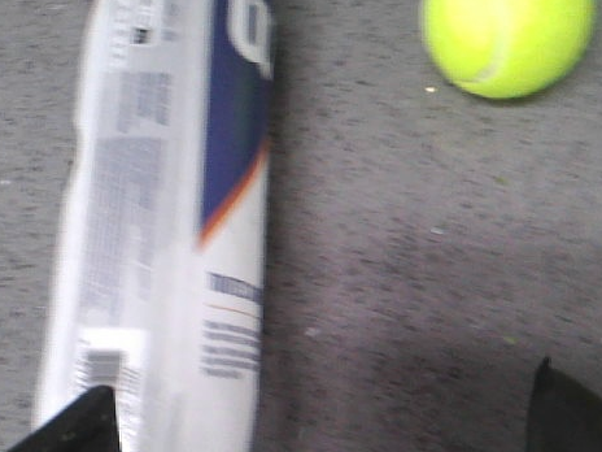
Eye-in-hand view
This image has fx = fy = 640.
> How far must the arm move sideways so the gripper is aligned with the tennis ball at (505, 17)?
69 mm to the right
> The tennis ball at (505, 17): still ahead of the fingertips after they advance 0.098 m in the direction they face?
yes
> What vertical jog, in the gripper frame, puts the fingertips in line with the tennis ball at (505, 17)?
68 mm up
